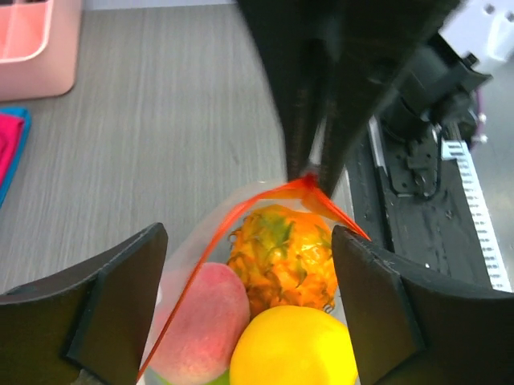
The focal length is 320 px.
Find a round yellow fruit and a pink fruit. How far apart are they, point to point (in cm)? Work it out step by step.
Round yellow fruit: pixel (291, 345), depth ≈ 17.3 cm
Pink fruit: pixel (193, 354), depth ≈ 18.9 cm
Offset across the image ≈ 5.9 cm
Depth offset = 18.9 - 17.3 = 1.6 cm
Total distance = √(offset across the image² + depth offset²) = √(5.9² + 1.6²) = 6.1 cm
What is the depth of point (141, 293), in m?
0.116
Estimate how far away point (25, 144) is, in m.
0.438
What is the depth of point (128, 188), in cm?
41.3
